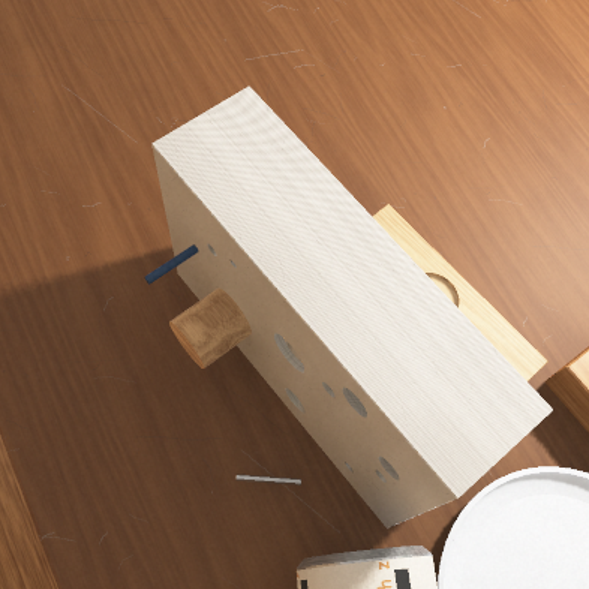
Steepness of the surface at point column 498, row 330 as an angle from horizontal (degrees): 0°
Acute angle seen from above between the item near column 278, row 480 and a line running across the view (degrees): 4°
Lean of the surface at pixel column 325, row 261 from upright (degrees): 90°
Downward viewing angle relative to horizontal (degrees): 66°
